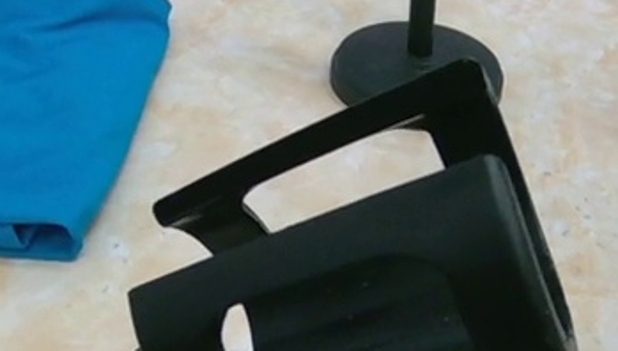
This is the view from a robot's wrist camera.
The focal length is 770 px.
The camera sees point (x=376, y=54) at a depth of 505 millimetres.
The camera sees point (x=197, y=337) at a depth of 85 millimetres.
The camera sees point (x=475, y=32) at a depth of 572 millimetres.
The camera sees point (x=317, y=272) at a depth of 79 millimetres.
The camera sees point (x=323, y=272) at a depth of 79 millimetres.
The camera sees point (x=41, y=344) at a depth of 331 millimetres.
